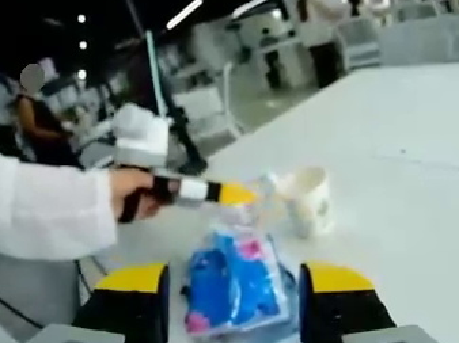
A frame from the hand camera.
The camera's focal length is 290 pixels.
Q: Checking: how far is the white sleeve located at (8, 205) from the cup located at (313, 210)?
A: 358 mm
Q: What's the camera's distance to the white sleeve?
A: 238 mm
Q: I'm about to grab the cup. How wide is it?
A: 57 mm
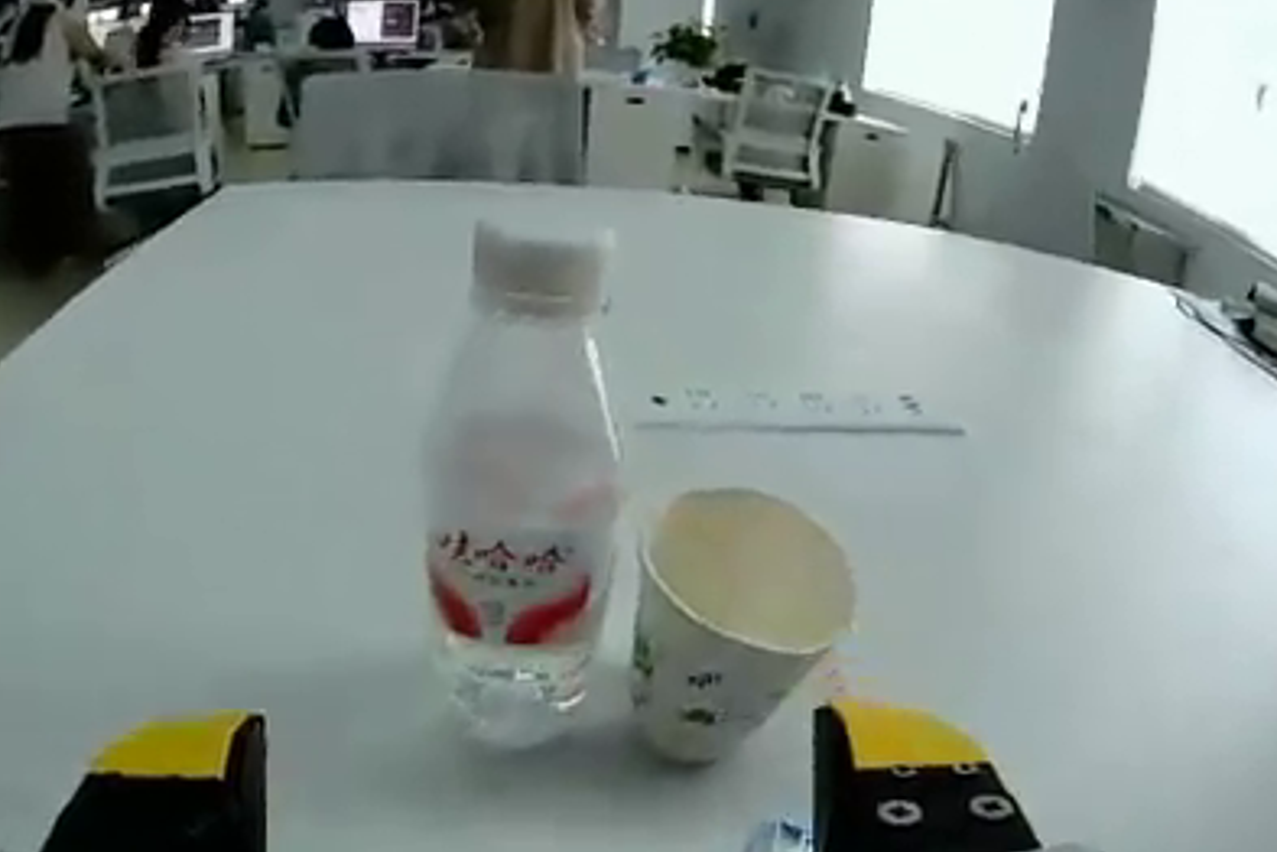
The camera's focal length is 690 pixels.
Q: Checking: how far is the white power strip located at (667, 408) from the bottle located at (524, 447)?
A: 280 mm
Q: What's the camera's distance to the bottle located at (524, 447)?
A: 157 mm
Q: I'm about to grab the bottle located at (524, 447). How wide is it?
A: 46 mm
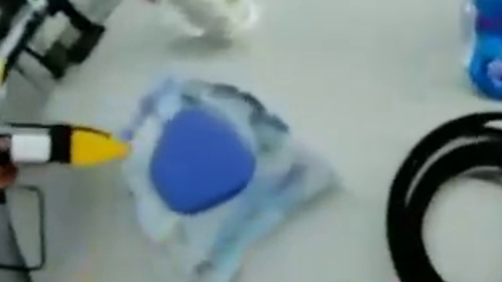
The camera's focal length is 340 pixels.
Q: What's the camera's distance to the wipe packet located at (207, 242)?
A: 215 mm
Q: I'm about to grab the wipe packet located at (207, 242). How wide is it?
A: 130 mm
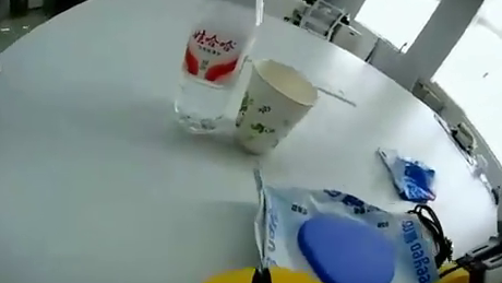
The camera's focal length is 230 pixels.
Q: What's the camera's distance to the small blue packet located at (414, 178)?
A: 356 mm
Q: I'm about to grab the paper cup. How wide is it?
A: 58 mm
